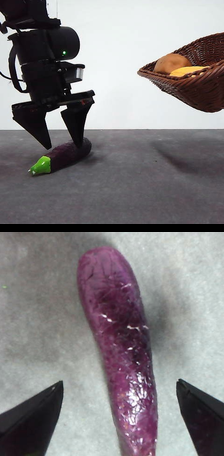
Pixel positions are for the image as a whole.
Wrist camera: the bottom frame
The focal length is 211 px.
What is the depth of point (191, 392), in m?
0.111
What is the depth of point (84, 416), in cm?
16.0
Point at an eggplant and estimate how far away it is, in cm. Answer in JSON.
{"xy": [124, 357], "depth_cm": 12.2}
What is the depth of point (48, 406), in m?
0.108
